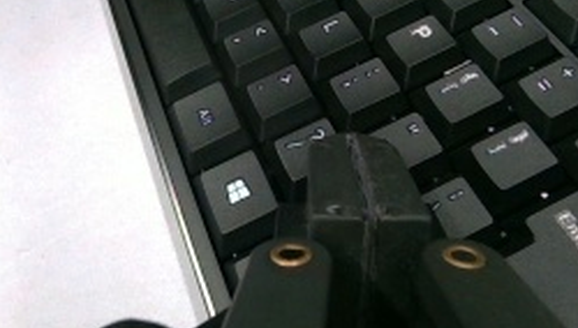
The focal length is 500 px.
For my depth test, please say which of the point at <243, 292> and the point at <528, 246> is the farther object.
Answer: The point at <528, 246>
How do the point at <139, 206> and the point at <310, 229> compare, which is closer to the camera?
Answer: The point at <310, 229>
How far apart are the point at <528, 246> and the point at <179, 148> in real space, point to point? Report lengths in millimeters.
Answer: About 86 mm
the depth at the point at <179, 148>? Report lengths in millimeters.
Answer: About 133 mm
